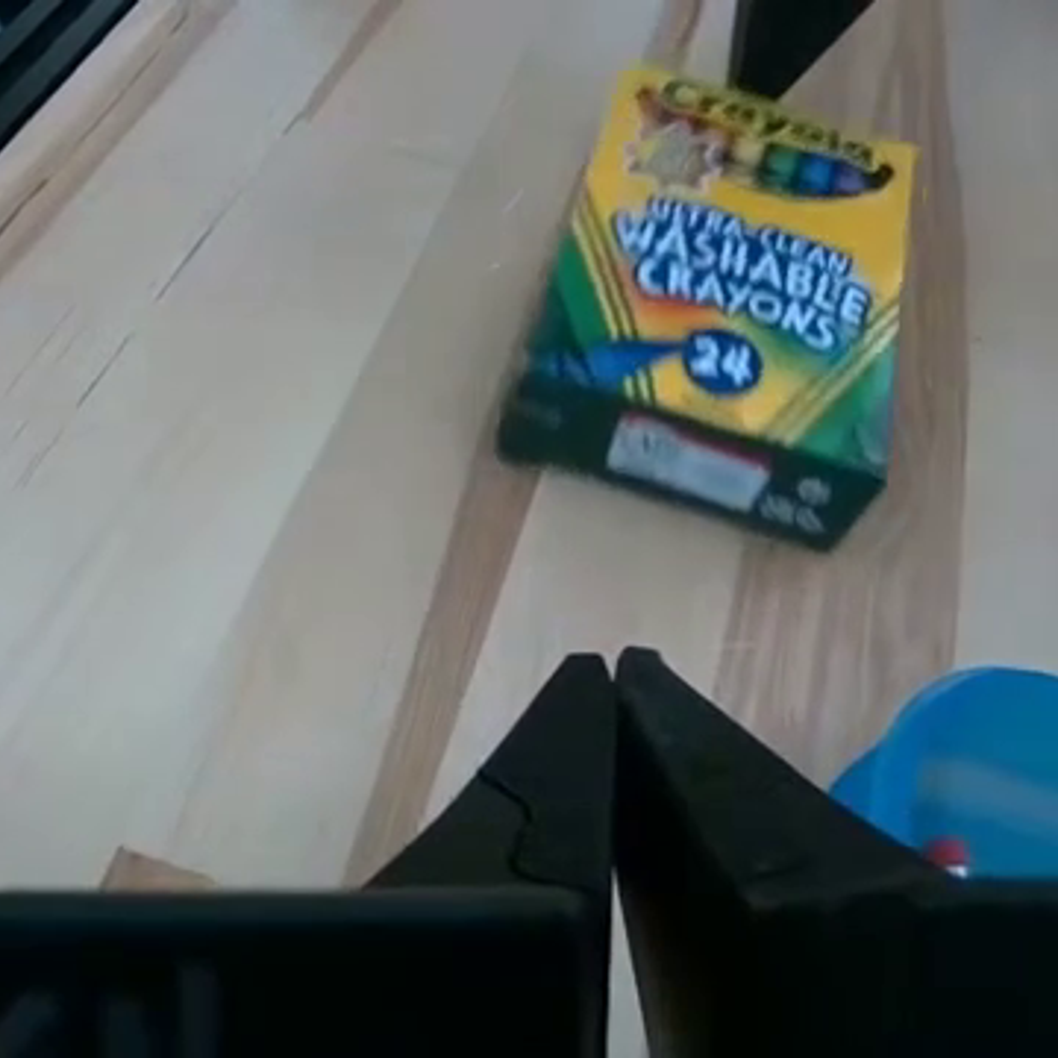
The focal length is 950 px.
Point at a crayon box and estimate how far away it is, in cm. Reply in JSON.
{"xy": [712, 342], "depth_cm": 17.9}
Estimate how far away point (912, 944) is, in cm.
3.8
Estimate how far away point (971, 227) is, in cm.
25.5
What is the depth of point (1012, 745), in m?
0.157
